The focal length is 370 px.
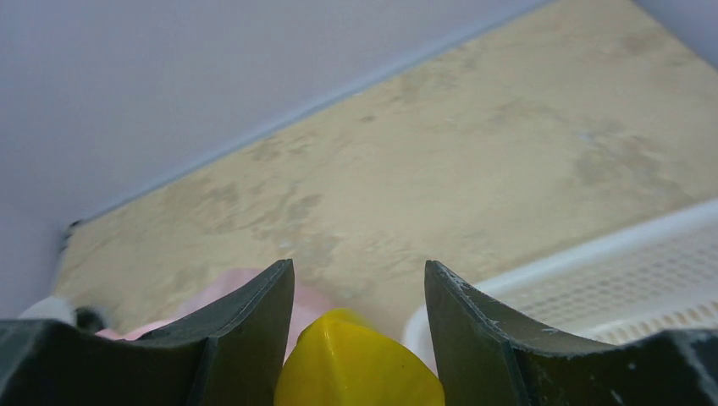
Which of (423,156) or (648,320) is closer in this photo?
(648,320)

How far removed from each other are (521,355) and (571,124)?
1.515ft

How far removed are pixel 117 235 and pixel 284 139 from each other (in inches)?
15.55

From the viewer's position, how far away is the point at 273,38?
56.6 centimetres

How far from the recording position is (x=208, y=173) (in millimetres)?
694

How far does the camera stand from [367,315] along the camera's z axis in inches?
16.98

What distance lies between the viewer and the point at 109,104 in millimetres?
608

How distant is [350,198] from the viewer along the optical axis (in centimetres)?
52.7

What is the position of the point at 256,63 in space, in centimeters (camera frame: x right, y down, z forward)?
(-17.9, -23.5, 59.6)

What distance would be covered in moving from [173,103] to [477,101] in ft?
1.65

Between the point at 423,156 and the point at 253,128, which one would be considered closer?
the point at 423,156

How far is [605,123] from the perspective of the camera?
0.43m

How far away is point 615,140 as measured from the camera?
41.2 cm

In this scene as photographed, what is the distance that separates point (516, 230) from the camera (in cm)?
40.9

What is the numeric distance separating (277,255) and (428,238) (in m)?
0.22

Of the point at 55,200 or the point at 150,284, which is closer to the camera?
the point at 150,284

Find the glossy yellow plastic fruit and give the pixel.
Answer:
[355, 367]

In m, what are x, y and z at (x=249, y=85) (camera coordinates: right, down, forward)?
(-0.199, -0.210, 0.625)
